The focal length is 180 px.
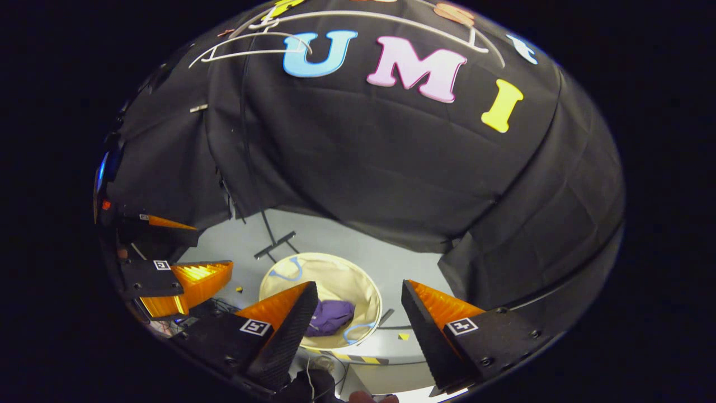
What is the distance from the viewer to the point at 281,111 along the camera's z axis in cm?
63.2

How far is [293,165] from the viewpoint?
84.4cm

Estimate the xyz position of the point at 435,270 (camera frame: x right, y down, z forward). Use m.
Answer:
(0.452, 0.433, 0.933)

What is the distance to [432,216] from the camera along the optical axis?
93.0 cm

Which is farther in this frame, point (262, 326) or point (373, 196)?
point (373, 196)

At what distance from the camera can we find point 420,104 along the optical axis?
1.771 ft

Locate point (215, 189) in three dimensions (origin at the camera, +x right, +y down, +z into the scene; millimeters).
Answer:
(-975, -128, 921)

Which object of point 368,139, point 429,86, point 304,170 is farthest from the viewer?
point 304,170

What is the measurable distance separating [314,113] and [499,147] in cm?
82.4

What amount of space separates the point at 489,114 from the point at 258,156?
1.144 metres

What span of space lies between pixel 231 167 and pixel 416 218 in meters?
1.163

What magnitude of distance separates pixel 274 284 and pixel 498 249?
42.17 inches

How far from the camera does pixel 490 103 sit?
450 millimetres

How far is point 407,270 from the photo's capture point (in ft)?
3.032

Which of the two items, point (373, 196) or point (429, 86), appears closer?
point (429, 86)

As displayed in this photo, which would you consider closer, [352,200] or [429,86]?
[429,86]

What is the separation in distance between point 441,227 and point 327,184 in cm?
70.4

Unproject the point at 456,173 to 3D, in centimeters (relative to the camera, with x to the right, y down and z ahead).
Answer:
(44.5, -16.7, 72.0)

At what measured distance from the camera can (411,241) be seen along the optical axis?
1040mm

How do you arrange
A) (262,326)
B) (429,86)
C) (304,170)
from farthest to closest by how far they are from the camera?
(304,170), (429,86), (262,326)

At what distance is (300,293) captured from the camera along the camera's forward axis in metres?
0.122

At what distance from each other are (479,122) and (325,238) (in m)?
1.032

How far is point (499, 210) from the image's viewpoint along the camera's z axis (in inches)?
31.42
